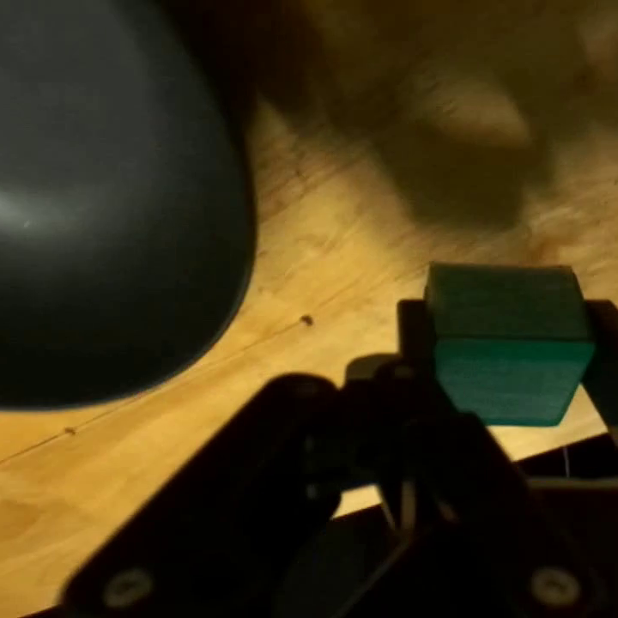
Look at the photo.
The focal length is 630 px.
true width of the green block (cm) = 4
the green block distance to camera (cm) = 15
